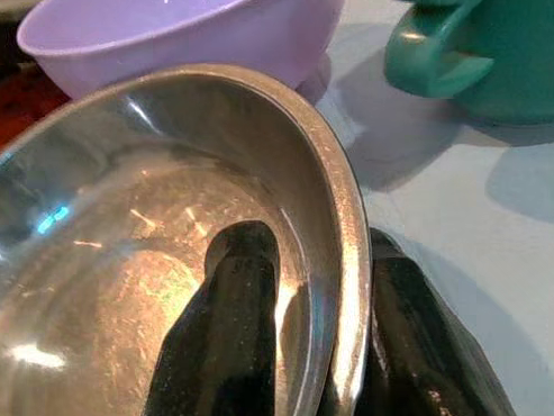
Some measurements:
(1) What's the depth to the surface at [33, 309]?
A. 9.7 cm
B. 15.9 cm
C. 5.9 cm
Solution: B. 15.9 cm
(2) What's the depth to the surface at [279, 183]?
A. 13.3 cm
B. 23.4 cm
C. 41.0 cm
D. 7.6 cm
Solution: A. 13.3 cm
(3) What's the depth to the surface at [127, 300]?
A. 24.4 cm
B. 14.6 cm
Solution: B. 14.6 cm
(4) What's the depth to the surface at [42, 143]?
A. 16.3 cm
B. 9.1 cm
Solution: A. 16.3 cm
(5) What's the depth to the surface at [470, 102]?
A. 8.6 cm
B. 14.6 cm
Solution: B. 14.6 cm
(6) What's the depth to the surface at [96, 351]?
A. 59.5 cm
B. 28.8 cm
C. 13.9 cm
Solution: C. 13.9 cm
